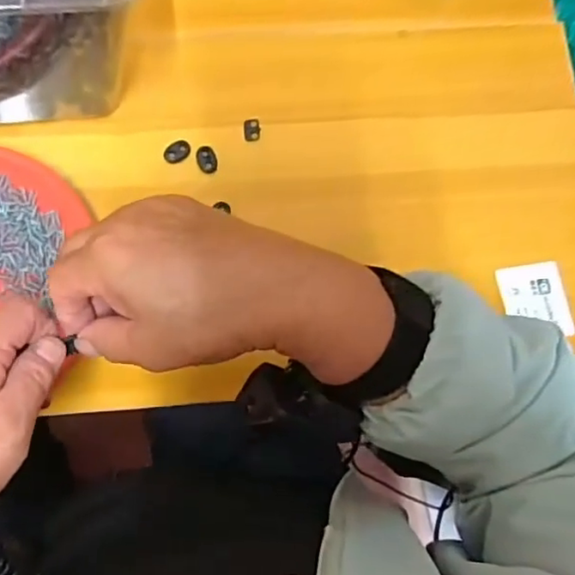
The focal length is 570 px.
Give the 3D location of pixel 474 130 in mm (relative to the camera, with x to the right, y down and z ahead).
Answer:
(132, -117, 505)

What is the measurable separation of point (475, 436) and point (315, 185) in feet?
0.833

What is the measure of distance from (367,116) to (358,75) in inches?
1.49

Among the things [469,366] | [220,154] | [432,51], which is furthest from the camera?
[432,51]

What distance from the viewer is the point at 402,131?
496 mm

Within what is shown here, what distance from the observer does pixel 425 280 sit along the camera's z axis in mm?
299

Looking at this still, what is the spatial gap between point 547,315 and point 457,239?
0.089m

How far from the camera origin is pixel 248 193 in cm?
46.5

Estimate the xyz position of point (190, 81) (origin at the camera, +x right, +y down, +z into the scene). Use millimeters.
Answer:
(-86, -163, 476)

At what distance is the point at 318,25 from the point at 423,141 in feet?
0.436

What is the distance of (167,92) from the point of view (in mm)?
468

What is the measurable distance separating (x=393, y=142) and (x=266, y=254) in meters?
0.271

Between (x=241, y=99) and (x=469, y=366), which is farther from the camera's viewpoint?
(x=241, y=99)

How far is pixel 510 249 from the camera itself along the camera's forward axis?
0.504m

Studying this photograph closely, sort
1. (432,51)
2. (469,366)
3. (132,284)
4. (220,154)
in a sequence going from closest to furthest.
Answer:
(132,284) < (469,366) < (220,154) < (432,51)

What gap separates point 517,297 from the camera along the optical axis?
19.39 inches

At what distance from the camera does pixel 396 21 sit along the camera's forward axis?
0.534 meters

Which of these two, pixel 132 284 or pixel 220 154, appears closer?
pixel 132 284

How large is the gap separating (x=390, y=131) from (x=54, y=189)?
265mm

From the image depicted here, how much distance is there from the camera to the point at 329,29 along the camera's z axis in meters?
0.520

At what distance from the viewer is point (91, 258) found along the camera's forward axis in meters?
0.230

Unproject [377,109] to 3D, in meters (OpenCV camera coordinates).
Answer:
(0.060, -0.136, 0.500)

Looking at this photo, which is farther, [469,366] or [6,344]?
[469,366]
